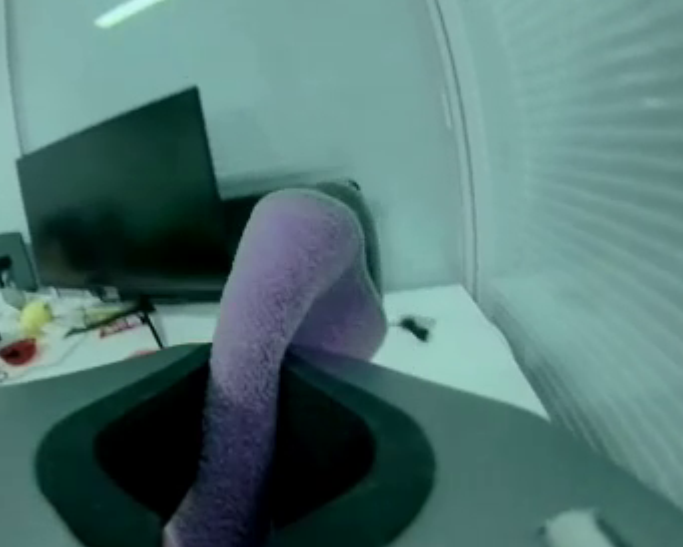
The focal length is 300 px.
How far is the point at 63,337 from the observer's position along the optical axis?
57.6 cm

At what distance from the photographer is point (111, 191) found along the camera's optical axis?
48.7 centimetres

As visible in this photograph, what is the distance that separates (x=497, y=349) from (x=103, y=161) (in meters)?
0.816

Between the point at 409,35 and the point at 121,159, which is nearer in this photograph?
the point at 121,159

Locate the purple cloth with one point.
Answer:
(275, 355)

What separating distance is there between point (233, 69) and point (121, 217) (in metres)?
0.426

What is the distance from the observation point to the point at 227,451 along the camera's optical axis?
91mm

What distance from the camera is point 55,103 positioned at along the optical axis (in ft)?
1.809

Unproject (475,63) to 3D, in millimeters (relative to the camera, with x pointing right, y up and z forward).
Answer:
(290, 386, 514)

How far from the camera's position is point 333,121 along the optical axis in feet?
1.999

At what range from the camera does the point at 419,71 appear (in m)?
0.565

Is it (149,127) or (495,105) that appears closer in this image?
(149,127)

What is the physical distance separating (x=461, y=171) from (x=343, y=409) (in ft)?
2.200

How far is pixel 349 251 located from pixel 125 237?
61.7 cm

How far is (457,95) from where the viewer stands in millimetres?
578

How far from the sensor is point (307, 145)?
63.0cm

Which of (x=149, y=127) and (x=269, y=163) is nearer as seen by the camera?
(x=149, y=127)

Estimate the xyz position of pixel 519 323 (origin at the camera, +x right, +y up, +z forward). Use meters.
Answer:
(0.328, -0.100, 0.570)
